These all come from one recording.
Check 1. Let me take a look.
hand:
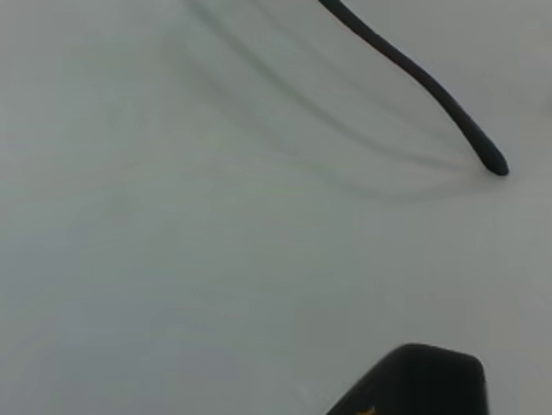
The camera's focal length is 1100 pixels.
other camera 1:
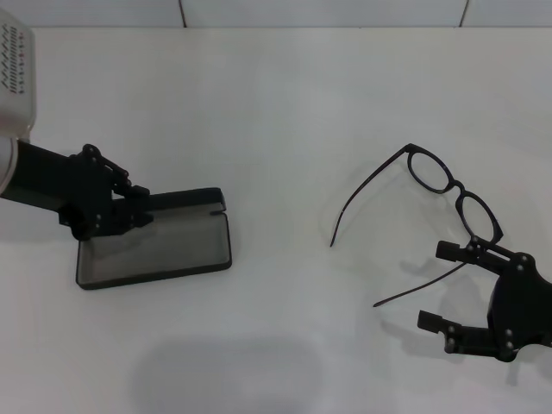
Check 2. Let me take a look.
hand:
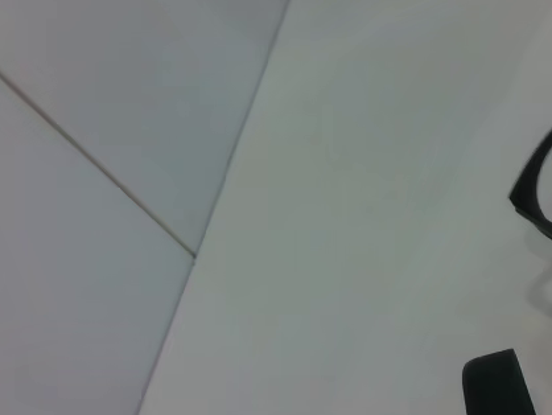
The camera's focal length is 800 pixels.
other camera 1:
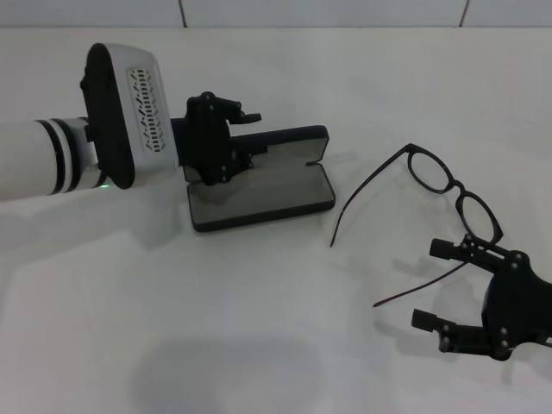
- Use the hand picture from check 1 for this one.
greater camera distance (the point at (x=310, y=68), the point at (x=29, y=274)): The point at (x=310, y=68).
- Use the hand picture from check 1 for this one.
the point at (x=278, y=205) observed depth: 13.6 inches.
